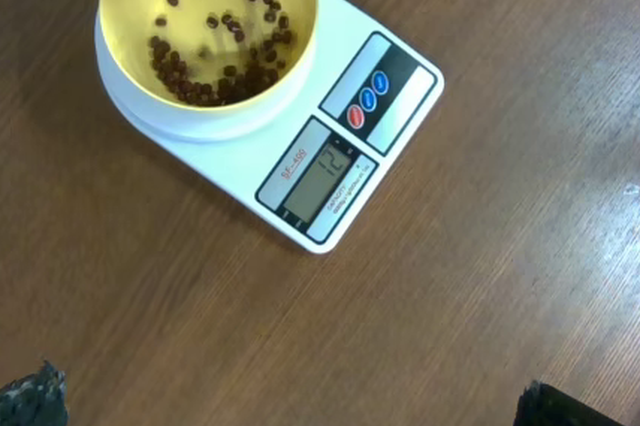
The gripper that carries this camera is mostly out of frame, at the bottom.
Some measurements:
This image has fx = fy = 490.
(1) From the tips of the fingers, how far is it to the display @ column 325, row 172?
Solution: Close to 23.7 cm.
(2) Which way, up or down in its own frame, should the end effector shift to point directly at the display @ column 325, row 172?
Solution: Move down.
